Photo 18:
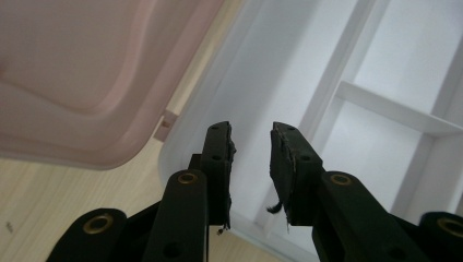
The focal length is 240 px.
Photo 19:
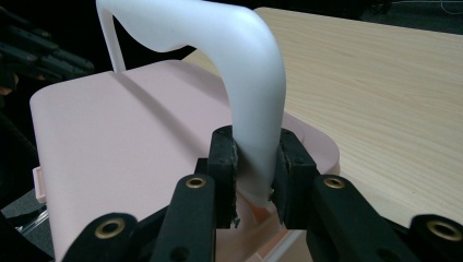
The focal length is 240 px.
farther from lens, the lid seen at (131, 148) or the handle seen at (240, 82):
The lid.
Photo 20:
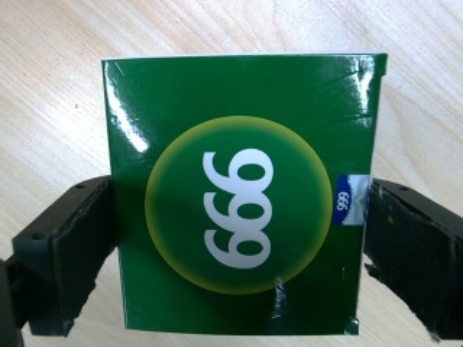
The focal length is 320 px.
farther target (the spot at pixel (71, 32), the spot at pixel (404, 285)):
The spot at pixel (71, 32).
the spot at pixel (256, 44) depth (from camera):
15.4 cm.
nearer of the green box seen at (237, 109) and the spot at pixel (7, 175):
The green box seen at (237, 109).
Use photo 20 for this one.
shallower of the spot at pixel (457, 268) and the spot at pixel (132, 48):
The spot at pixel (457, 268).
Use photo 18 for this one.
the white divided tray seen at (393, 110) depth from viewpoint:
14.7 cm.
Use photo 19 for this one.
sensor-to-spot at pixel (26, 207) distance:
122.8 cm.
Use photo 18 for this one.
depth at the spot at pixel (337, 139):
16.1 cm.
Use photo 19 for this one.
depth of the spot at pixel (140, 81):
23.2 cm.
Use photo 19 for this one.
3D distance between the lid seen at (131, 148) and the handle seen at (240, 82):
11.4 cm.
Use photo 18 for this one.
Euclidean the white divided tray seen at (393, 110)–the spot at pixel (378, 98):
1.3 cm.
